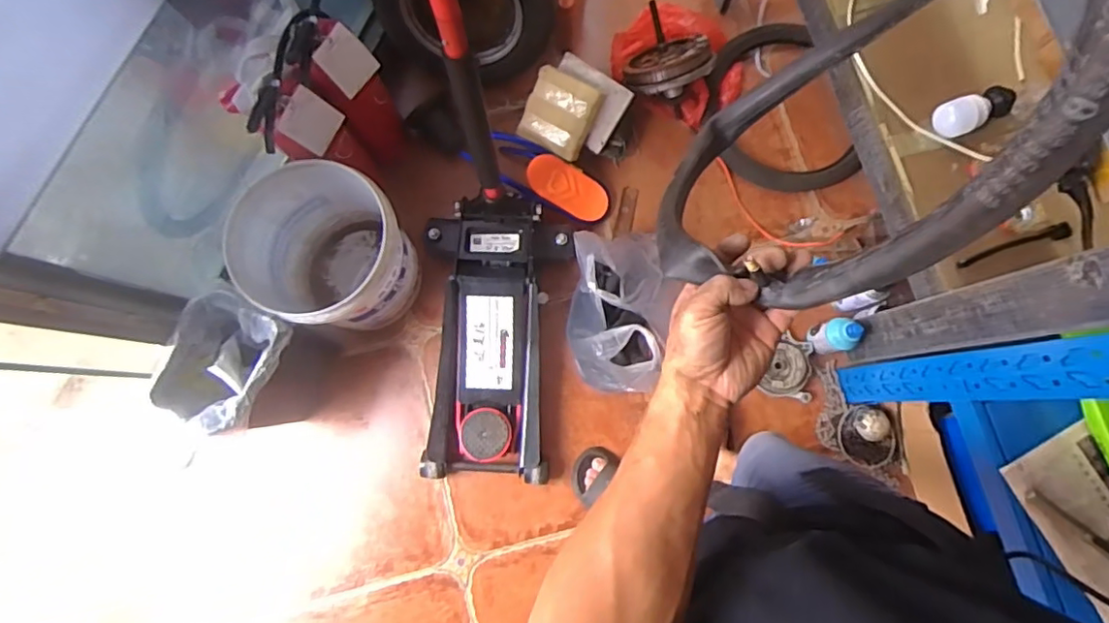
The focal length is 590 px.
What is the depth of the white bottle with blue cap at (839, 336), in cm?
125.8
